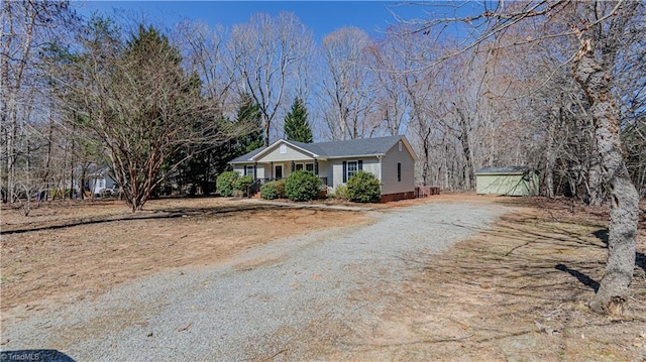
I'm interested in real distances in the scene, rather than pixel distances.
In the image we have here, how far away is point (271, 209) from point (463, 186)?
27.4 metres

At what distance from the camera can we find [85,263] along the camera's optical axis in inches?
215

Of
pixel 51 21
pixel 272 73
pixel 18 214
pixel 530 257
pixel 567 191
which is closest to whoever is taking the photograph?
pixel 530 257

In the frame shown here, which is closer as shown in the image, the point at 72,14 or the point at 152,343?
the point at 152,343

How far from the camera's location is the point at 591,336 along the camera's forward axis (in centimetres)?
264

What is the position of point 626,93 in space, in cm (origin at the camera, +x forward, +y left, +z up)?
(687, -703, 203)

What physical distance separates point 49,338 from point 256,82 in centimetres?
3173

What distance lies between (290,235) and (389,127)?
26.5 meters

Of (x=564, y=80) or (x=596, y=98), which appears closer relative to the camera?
(x=596, y=98)

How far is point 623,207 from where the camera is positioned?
3.04 metres

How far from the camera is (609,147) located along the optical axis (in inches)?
122

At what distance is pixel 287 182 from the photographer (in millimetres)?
18469

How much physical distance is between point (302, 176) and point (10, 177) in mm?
12749

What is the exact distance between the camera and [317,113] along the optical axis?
3847 cm

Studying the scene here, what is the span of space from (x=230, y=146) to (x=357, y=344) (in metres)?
27.4

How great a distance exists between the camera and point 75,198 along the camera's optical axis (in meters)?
21.3

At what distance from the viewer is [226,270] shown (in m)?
4.98

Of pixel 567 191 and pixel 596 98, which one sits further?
pixel 567 191

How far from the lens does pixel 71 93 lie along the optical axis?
10336 mm

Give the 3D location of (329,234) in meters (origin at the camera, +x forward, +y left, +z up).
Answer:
(8.05, -0.18, -1.45)

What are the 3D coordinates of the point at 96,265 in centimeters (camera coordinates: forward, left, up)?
(534, 408, -153)

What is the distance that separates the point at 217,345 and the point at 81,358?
1.13 metres

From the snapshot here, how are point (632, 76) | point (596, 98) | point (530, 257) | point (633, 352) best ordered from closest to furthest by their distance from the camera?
point (633, 352) < point (596, 98) < point (530, 257) < point (632, 76)
